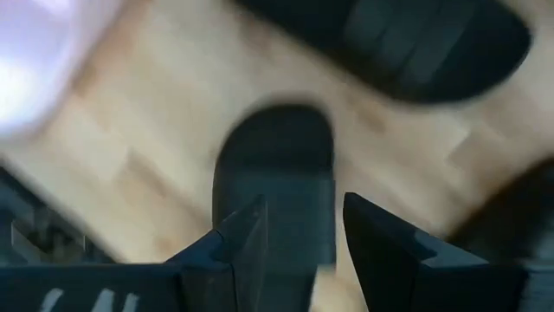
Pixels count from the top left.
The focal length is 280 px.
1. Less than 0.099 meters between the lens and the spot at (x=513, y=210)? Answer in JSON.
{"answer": false}
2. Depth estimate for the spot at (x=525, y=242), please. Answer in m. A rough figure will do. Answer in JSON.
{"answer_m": 0.23}
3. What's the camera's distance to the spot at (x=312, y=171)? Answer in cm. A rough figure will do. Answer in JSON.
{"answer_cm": 22}
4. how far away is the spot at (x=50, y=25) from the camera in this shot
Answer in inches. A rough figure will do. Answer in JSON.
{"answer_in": 9}
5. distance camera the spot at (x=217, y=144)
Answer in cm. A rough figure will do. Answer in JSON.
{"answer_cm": 26}
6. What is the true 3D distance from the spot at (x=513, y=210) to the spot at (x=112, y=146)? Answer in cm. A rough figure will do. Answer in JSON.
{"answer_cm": 37}
